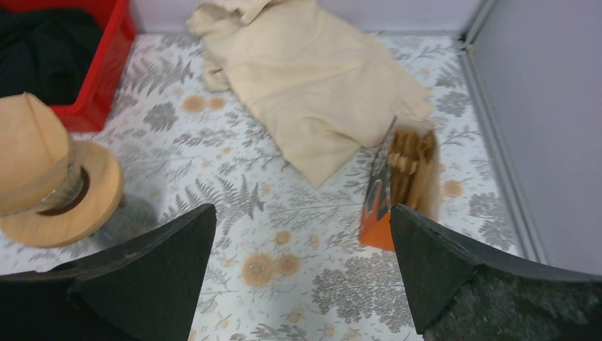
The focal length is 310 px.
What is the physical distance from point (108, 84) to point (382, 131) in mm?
471

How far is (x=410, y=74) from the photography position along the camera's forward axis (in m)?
0.546

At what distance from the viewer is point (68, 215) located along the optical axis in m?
0.303

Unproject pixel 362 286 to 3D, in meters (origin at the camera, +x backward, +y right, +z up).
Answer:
(-0.413, 0.079, -0.152)

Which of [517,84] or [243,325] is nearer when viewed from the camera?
[243,325]

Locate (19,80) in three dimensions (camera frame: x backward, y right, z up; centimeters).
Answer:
(-48.9, -45.7, 15.0)

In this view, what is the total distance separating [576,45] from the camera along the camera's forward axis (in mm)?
423

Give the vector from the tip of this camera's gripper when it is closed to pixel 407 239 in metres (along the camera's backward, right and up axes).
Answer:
(0.024, 0.043, -0.008)

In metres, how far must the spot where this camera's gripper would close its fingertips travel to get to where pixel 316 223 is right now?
0.307

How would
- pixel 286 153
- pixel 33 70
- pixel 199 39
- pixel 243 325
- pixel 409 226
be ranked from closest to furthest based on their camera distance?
pixel 409 226
pixel 243 325
pixel 286 153
pixel 33 70
pixel 199 39

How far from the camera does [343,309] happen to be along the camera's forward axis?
1.312ft

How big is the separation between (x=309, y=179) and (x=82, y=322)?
1.352 feet

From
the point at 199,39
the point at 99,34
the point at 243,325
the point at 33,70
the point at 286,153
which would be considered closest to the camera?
the point at 243,325

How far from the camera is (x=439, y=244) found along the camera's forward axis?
0.096 m

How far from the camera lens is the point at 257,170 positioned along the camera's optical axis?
1.600ft

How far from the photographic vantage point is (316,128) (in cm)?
45.9

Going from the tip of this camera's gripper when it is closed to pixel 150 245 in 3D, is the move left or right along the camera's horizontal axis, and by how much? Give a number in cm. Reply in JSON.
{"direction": "left", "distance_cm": 4.6}

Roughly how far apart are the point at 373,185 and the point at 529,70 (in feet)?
1.118

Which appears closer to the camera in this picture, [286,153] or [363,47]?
[286,153]

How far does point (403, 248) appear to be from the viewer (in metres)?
0.130

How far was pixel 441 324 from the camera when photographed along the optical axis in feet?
0.310

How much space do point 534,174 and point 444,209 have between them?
6.73 inches

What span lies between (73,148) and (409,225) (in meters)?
0.289

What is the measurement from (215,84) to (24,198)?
14.16 inches

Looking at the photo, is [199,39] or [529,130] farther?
[199,39]

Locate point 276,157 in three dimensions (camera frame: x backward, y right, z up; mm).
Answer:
(-500, -44, 27)

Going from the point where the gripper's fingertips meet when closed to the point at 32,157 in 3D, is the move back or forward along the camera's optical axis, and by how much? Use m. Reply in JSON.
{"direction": "forward", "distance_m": 0.095}
